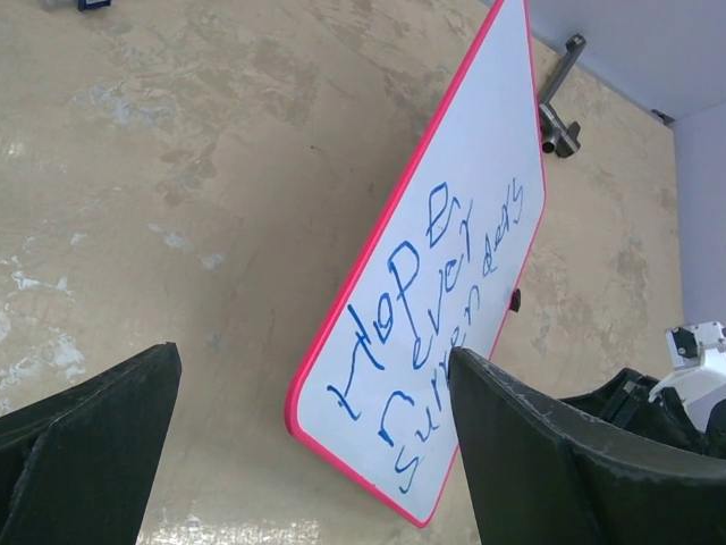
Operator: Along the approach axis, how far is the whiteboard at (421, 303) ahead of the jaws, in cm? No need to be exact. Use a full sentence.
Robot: In the gripper's forward direction, the gap from the tips to the whiteboard at (421, 303) measures 14 centimeters.
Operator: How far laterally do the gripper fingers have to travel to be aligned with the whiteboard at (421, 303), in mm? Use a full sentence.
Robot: The left-right offset of the whiteboard at (421, 303) with respect to the end effector is 70 millimeters to the right.
